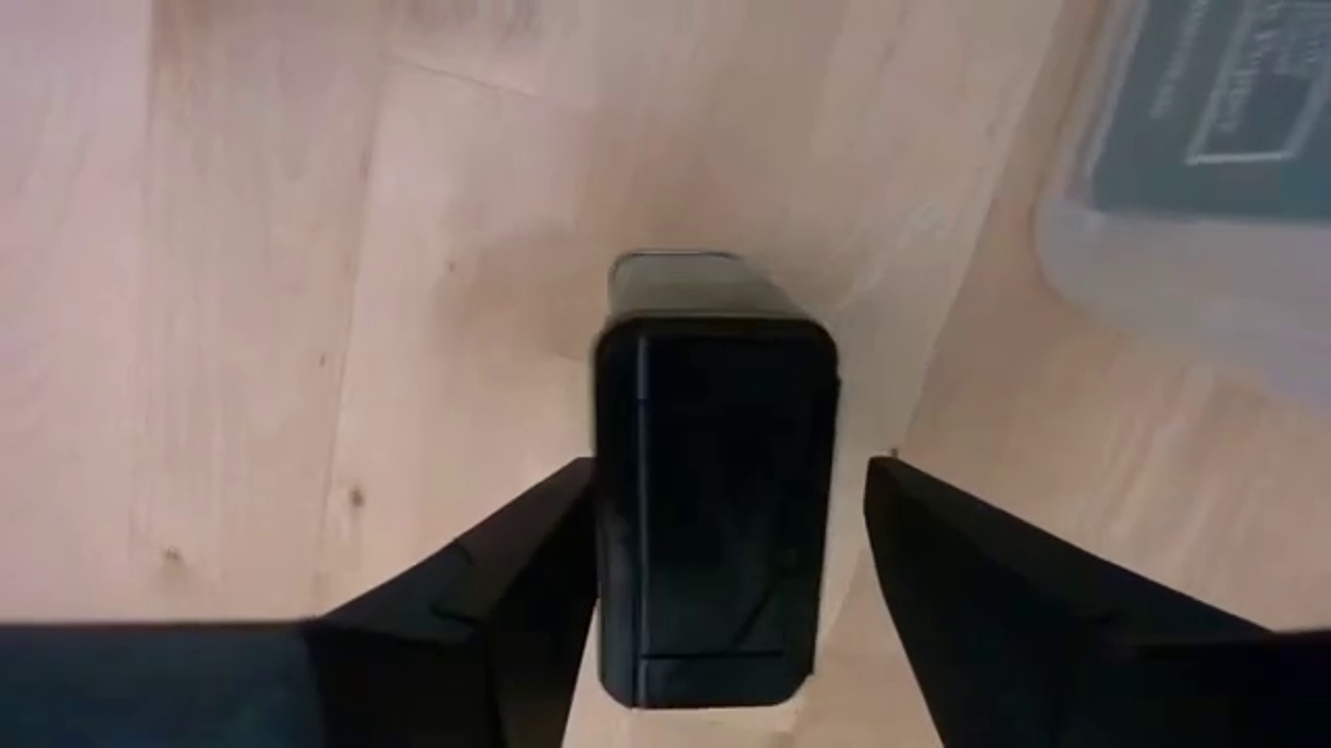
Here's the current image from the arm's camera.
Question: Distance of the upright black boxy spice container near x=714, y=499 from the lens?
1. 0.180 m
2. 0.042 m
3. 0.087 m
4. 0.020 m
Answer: 3

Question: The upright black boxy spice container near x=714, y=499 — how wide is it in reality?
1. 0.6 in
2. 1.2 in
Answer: 2

